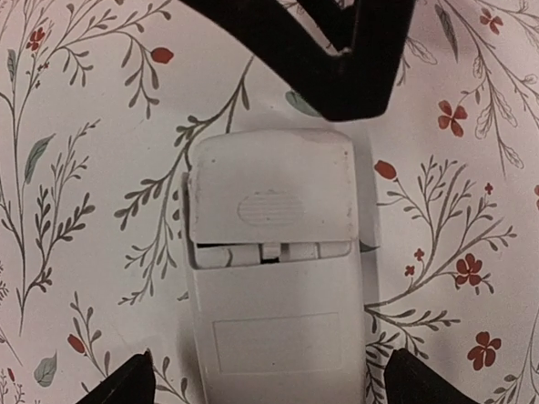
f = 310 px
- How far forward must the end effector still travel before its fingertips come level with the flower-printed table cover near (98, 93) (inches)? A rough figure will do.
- 3 in.
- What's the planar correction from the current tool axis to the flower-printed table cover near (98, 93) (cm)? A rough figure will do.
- Left by 7 cm; up by 9 cm.
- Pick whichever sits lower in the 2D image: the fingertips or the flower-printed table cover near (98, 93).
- The fingertips.
